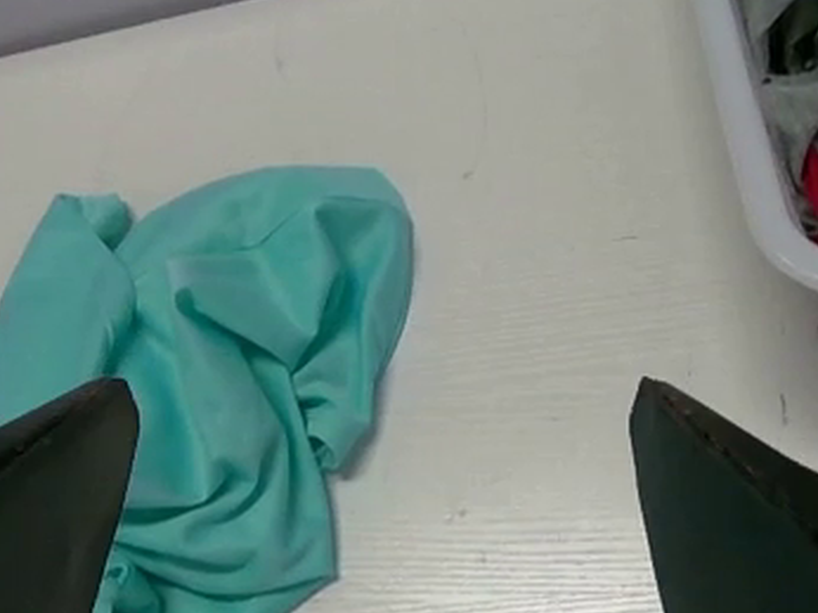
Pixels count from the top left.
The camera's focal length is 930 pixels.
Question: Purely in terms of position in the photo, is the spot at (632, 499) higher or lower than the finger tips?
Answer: In the photo, the spot at (632, 499) appears lower than the finger tips.

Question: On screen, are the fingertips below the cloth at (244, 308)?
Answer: Yes.

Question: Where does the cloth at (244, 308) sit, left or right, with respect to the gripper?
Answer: Left, as far as I can tell.

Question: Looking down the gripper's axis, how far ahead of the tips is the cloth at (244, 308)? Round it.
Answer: Roughly 19 cm ahead of the tips.

